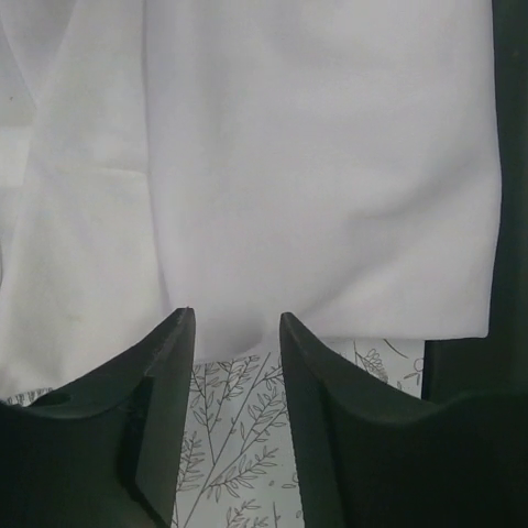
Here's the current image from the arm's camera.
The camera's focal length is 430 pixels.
[request] how far forward along the gripper's pointing direction is the plain white soft cloth t-shirt at (244, 162) relative to the finger tips
I need it in cm. Format: JSON
[reply] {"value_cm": 7.6}
[request] sideways move needed to align with the plain white soft cloth t-shirt at (244, 162) (cm)? Format: JSON Positive means right.
[reply] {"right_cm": 0.4}
